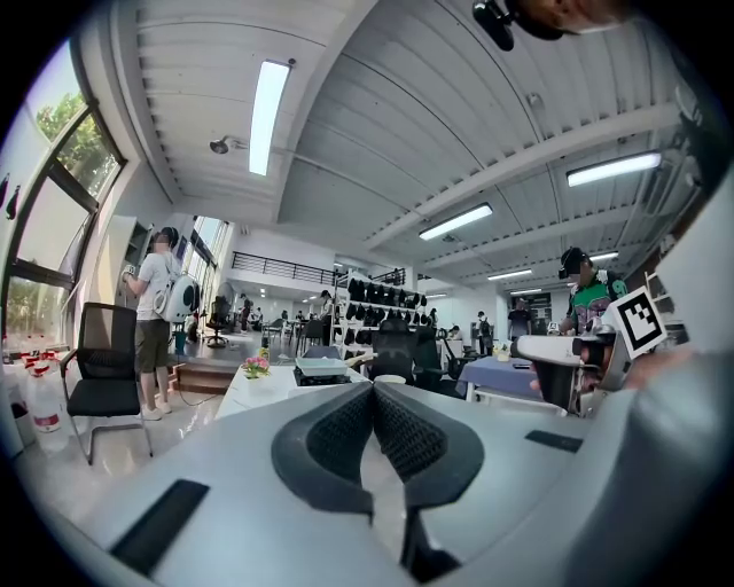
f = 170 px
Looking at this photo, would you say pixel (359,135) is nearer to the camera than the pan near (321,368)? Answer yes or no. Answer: No.
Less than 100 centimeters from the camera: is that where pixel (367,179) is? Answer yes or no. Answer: No.
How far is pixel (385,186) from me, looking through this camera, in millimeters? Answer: The camera is 2089 millimeters from pixel (385,186).
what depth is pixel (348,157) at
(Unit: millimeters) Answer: It's 1649 millimeters away.
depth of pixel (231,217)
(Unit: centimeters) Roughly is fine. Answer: It's about 228 centimeters away.
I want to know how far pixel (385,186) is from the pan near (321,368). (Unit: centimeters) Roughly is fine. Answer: About 231 centimeters.
